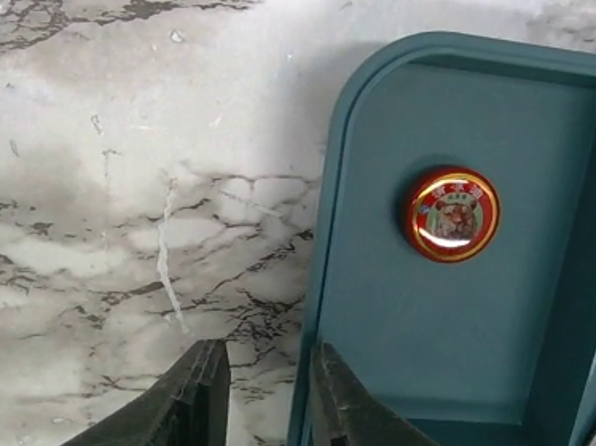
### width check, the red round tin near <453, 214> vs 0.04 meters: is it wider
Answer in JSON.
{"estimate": false}

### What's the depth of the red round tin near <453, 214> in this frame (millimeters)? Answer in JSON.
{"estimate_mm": 167}

